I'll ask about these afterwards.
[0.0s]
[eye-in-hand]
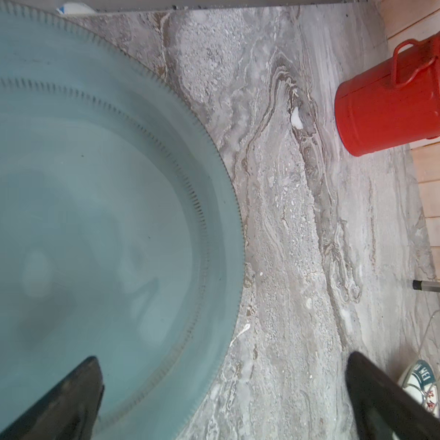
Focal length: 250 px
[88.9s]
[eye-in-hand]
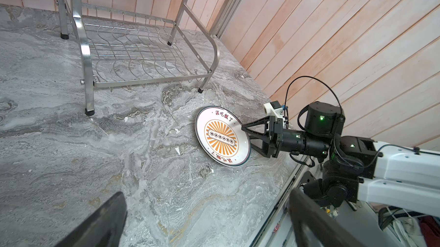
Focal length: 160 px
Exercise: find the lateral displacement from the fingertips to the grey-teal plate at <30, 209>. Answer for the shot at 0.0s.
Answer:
Best guess: 9.7 cm to the left.
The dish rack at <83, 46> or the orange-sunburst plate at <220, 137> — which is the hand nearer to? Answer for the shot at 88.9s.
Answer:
the dish rack
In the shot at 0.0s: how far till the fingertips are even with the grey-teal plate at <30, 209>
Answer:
5.6 cm ahead.
